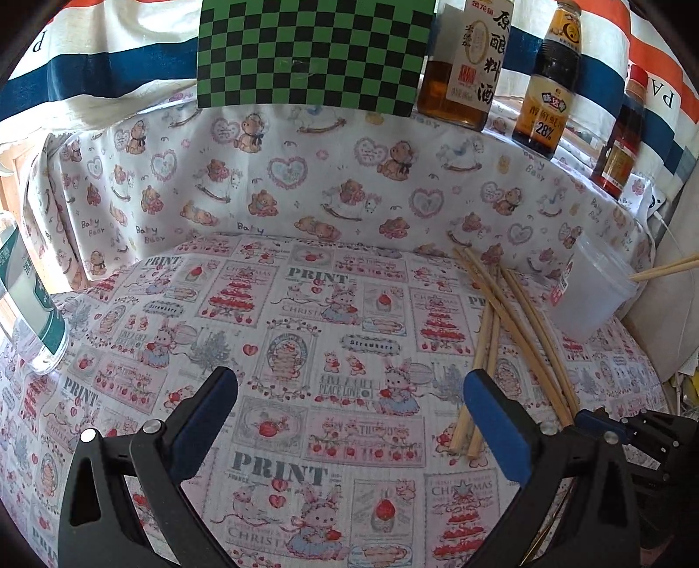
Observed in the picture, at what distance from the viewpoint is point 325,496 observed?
0.116 meters

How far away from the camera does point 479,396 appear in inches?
3.54

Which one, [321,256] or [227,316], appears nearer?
[227,316]

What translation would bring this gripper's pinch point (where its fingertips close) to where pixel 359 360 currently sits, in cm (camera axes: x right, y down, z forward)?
(0.8, 1.4, 5.5)

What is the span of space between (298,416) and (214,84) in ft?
0.819

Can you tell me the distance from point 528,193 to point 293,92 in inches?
9.86

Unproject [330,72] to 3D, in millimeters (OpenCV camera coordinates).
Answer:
(-13, -159, 146)

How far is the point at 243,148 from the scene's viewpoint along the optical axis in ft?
0.668

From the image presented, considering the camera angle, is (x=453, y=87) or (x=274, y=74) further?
(x=453, y=87)

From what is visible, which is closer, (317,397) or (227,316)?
(317,397)

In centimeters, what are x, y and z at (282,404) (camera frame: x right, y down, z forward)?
(-4.1, 7.0, 15.4)

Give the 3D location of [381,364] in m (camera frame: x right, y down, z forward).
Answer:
(0.024, 0.051, 0.185)

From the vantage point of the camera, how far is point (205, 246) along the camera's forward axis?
25.5cm

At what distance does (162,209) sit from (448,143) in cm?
29.5

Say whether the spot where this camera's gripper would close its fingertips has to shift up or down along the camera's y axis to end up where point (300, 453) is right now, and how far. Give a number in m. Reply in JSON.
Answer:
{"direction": "down", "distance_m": 0.058}

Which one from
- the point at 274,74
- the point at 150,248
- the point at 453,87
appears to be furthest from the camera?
the point at 150,248

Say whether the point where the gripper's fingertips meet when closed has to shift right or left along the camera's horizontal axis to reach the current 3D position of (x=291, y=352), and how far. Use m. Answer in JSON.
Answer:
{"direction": "left", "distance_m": 0.040}

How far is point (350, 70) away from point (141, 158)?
22.0 cm

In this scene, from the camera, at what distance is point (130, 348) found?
6.17 inches

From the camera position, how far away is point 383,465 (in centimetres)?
13.3

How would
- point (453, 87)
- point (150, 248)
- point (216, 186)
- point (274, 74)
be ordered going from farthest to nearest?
point (150, 248) → point (216, 186) → point (453, 87) → point (274, 74)

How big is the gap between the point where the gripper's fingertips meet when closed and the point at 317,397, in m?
0.048

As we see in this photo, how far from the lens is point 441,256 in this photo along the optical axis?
295mm

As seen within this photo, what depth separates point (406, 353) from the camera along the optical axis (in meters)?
0.195

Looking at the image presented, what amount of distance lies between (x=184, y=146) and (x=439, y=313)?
0.285 meters

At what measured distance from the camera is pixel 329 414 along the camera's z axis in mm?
153

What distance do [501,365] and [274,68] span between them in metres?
0.298
